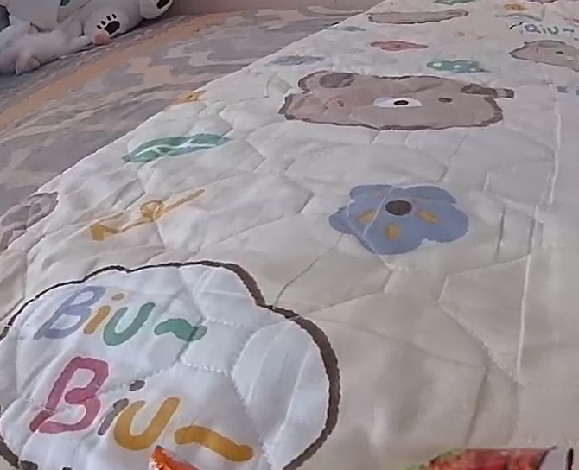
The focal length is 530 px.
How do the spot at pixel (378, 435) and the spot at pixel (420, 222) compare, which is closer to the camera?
Going with the spot at pixel (378, 435).
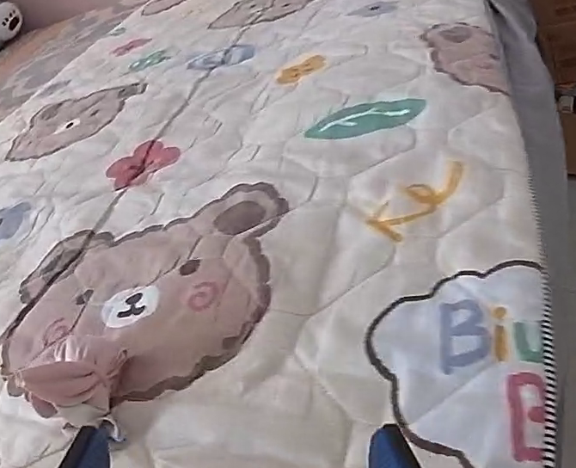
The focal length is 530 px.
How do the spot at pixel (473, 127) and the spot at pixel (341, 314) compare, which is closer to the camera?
Going with the spot at pixel (341, 314).
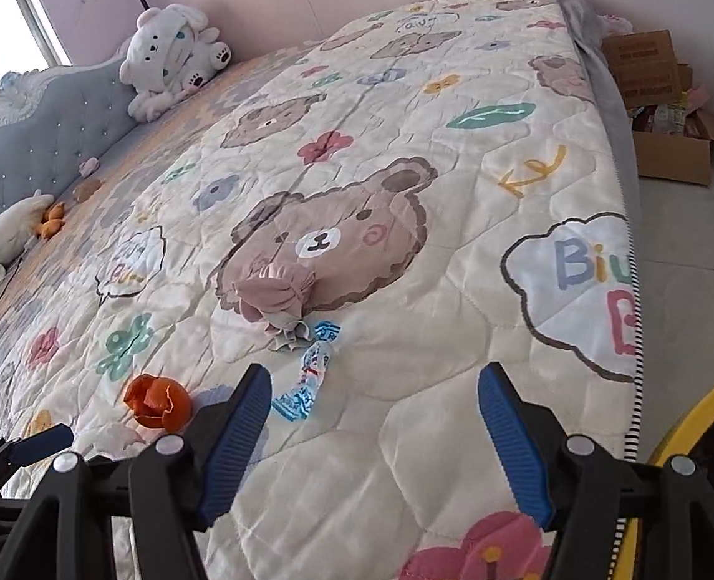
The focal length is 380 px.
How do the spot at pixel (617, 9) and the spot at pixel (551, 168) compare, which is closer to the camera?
Going with the spot at pixel (551, 168).
